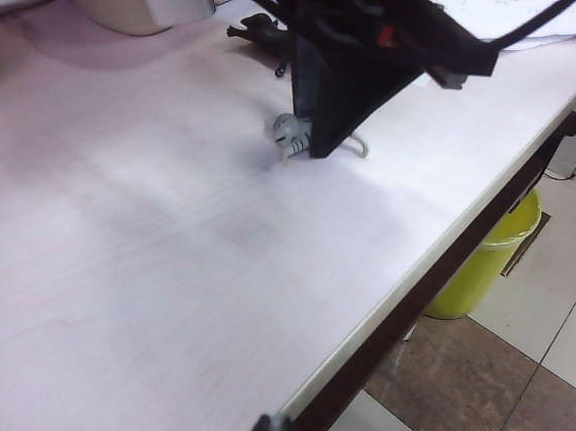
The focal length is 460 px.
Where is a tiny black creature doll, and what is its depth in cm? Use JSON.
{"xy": [255, 31], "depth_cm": 31.6}
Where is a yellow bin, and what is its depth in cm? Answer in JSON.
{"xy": [492, 256], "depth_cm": 84.6}
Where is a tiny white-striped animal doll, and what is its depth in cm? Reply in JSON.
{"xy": [289, 128], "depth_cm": 24.7}
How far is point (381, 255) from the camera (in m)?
0.216
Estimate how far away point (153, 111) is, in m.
0.274
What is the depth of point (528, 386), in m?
0.942
